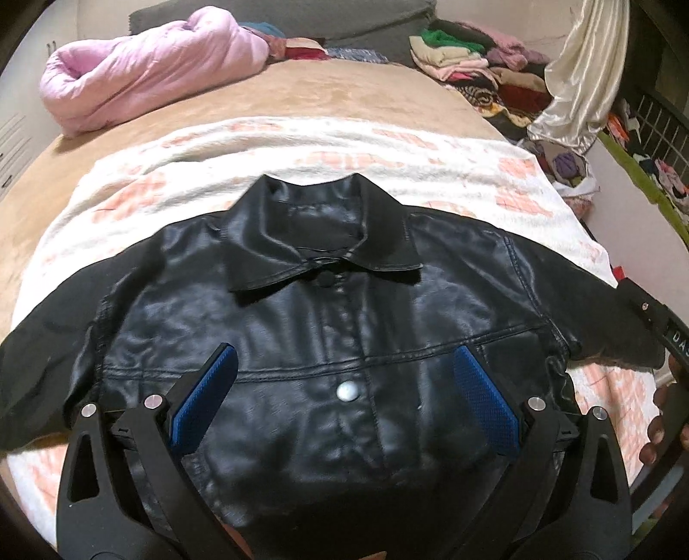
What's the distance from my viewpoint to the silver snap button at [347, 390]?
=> About 18.4 centimetres
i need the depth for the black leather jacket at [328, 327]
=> About 21.4 centimetres
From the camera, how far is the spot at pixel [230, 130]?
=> About 38.6 centimetres
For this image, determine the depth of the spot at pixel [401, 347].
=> About 21.2 centimetres
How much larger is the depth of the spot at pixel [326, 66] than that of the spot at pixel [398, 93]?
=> About 21.1 centimetres
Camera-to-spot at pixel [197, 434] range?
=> About 6.7 centimetres
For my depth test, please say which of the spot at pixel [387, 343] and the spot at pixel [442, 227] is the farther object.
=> The spot at pixel [442, 227]
